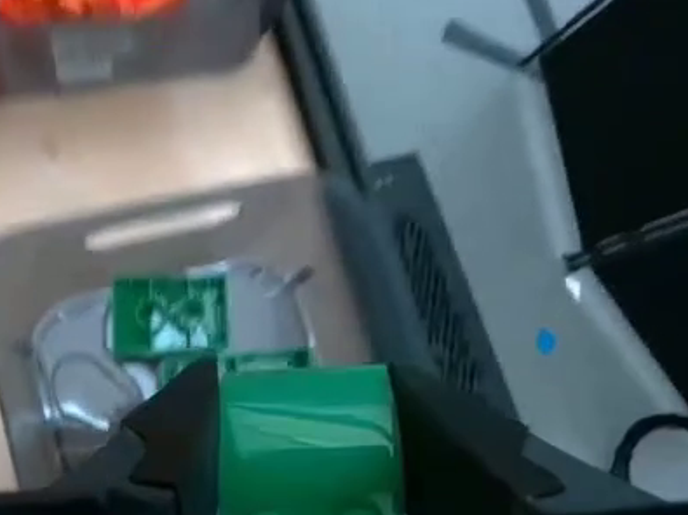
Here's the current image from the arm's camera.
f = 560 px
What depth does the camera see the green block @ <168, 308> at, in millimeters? about 233 mm
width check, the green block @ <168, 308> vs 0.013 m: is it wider yes
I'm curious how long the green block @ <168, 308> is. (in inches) about 1.9 in
